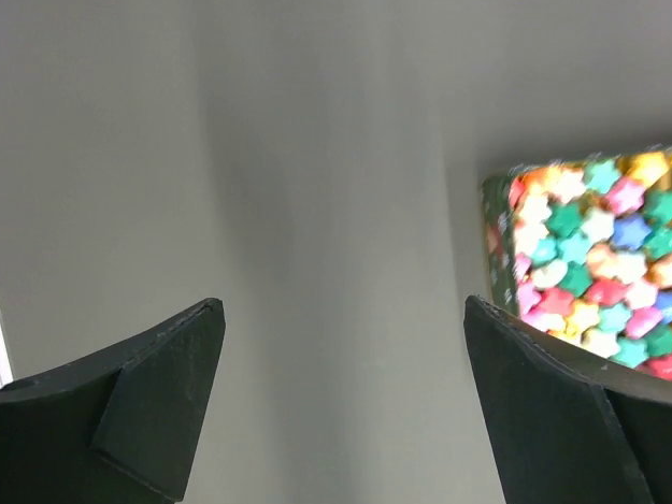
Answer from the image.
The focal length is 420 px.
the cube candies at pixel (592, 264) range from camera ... 28.2 cm
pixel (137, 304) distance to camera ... 31.9 cm
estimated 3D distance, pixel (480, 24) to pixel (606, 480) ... 29.2 cm
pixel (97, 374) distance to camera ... 8.1 cm
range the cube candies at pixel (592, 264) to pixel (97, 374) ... 30.0 cm
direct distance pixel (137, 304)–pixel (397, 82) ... 25.1 cm
